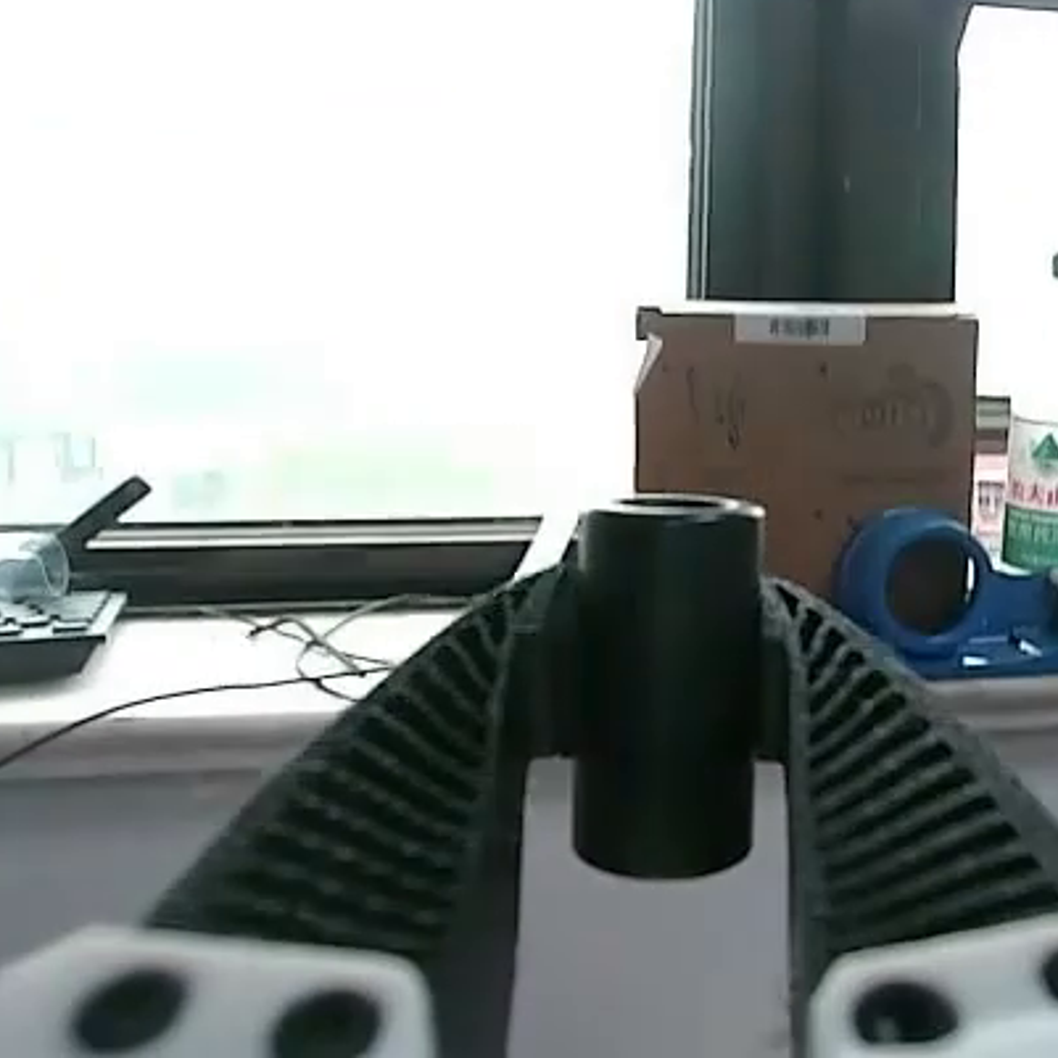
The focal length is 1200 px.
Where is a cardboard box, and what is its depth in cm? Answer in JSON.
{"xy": [824, 412], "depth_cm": 63.7}
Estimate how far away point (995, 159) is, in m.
0.919
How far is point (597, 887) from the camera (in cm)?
59.8
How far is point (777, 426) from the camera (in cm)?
63.3
